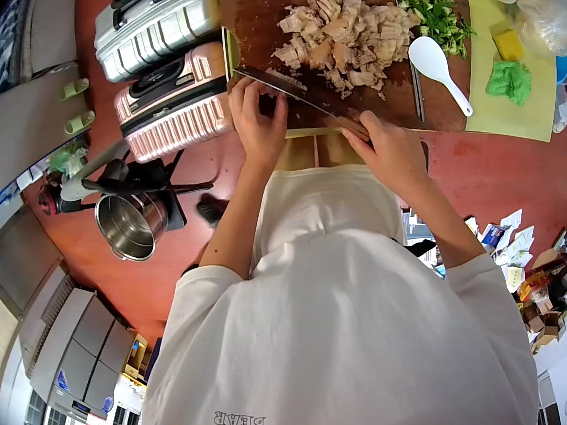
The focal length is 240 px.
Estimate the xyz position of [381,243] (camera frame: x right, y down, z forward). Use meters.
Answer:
(0.116, 0.036, 0.268)

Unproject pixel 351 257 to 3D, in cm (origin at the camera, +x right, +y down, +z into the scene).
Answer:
(7.6, 5.1, 26.4)

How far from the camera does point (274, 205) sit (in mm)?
437

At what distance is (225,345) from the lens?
202 mm

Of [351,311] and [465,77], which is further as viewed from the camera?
[465,77]

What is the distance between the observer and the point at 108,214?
0.930m

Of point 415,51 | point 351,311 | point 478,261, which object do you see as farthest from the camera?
point 415,51

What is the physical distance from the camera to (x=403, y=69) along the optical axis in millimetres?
324

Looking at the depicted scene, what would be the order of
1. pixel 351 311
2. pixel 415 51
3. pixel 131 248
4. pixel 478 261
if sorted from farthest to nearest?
pixel 131 248, pixel 415 51, pixel 478 261, pixel 351 311

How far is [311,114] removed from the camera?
0.392 meters

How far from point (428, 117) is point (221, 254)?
0.421 m

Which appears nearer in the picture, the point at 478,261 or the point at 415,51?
the point at 478,261

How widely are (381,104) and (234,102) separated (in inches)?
9.59

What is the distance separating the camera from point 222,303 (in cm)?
26.3

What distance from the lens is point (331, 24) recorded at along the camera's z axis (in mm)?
263

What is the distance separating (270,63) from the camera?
340 millimetres

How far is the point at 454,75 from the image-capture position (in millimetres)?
304

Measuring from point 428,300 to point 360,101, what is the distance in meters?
0.325

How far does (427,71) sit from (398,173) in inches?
8.99

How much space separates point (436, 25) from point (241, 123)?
37.2 centimetres

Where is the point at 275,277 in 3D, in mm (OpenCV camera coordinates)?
(-9, 68, 247)

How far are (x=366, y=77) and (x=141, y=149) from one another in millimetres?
625
